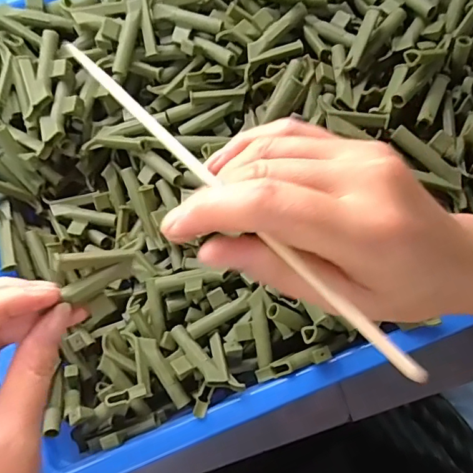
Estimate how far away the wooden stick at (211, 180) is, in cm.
18.5
